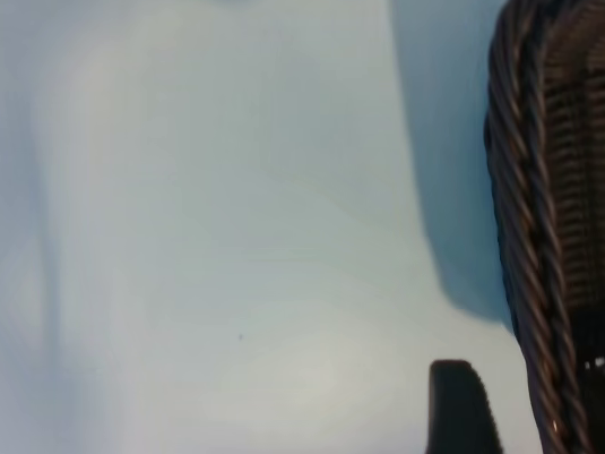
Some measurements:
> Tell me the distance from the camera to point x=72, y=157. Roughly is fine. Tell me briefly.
Estimated at 20 cm.
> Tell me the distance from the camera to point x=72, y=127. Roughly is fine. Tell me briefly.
Estimated at 20 cm.
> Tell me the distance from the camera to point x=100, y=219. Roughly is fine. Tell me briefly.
Estimated at 21 cm.
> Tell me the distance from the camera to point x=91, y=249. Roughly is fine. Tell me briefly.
Estimated at 21 cm.
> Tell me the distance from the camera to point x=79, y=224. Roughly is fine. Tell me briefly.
Estimated at 21 cm.
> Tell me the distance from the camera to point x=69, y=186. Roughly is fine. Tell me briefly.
Estimated at 20 cm.
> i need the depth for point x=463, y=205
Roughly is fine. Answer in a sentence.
It's 21 cm away.
